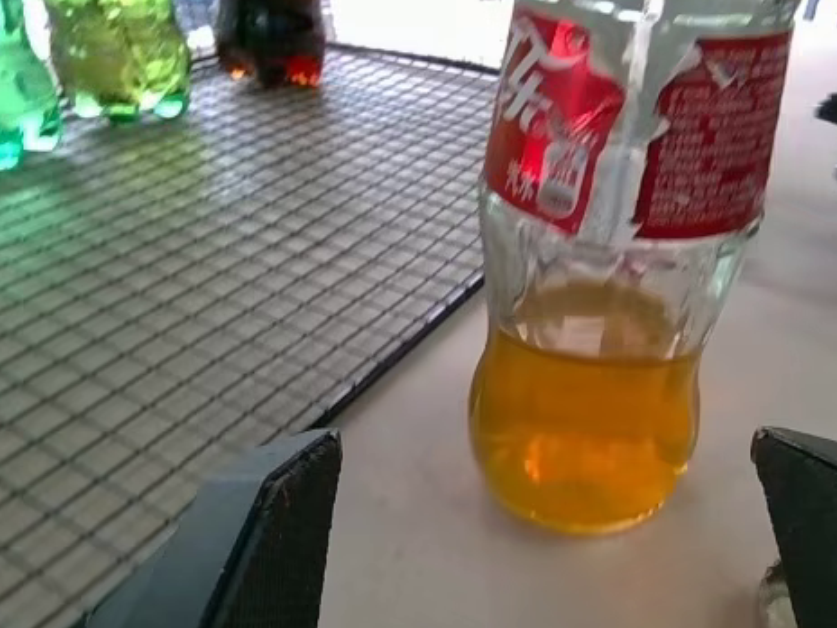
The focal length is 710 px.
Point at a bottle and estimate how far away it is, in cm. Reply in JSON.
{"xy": [639, 91], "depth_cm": 12.1}
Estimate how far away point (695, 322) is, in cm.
15.3
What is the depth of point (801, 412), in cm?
20.3
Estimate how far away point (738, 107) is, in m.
0.124
